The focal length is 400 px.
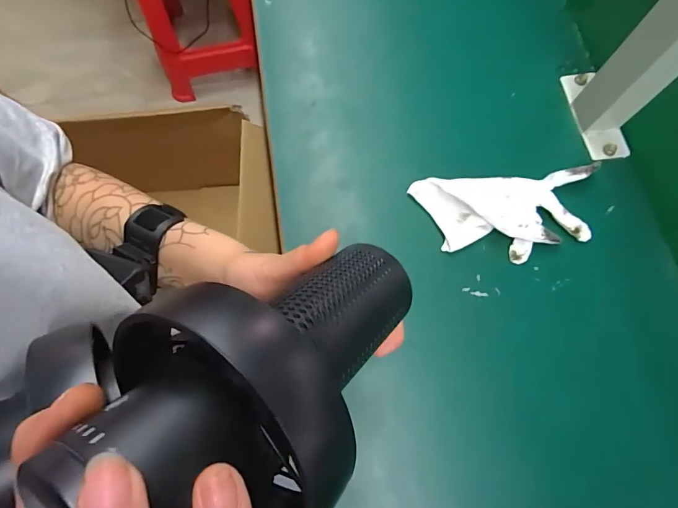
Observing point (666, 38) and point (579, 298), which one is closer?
point (666, 38)

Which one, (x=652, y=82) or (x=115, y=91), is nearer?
(x=652, y=82)

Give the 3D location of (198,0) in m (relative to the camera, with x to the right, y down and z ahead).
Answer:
(-0.459, -0.829, 1.296)

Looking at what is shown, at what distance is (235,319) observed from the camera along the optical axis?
136 millimetres

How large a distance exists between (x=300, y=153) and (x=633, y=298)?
345 mm

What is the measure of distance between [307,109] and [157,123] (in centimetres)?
65.8

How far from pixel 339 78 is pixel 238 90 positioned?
0.964 m

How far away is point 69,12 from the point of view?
1.383 m

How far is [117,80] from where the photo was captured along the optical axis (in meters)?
1.322

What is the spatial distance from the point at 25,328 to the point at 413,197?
30.2 cm

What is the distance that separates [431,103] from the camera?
1.416 feet

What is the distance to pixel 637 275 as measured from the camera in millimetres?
365

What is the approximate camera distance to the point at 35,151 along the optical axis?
31.1 cm

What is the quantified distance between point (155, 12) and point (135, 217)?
0.985 meters

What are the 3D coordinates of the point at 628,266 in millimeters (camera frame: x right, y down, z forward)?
(267, 12, 365)

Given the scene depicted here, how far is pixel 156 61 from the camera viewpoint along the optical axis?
4.352 ft

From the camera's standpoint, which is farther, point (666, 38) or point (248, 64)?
point (248, 64)

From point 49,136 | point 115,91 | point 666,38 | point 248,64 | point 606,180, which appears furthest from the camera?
point 115,91

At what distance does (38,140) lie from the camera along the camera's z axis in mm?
318

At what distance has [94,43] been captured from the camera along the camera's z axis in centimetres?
135.6

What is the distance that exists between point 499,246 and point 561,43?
0.251 m

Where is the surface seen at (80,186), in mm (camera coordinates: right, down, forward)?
(-212, -55, 325)

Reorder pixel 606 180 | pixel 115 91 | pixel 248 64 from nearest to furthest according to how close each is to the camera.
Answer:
pixel 606 180
pixel 248 64
pixel 115 91
